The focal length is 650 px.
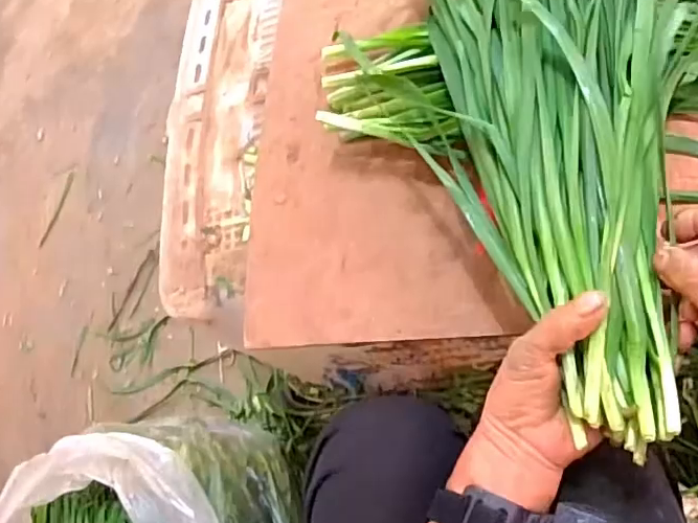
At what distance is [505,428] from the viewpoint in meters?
0.339

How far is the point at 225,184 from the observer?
21.04 inches

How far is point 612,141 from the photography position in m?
0.345

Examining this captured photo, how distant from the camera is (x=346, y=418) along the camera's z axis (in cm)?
39.0

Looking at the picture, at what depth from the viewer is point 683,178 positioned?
1.325 feet

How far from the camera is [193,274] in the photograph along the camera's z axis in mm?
521

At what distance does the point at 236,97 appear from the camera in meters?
0.556
